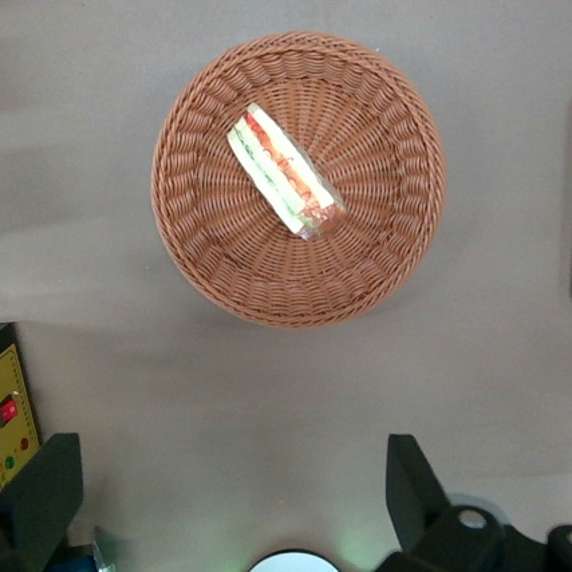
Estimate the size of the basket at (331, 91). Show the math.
Physical span ≈ 29.3 cm
Edge pixels: (298, 32), (298, 327)
Span in pixels = 327 - 32 = 295 px
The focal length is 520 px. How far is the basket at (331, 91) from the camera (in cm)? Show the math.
Distance from the camera = focal length · physical span / span in pixels = 520 · 29.3 / 295 = 51.6 cm
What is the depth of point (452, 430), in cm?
65.9
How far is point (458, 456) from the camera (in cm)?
67.0
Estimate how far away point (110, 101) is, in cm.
55.0
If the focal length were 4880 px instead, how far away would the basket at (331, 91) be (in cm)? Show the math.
Distance from the camera = focal length · physical span / span in pixels = 4880 · 29.3 / 295 = 484.7 cm
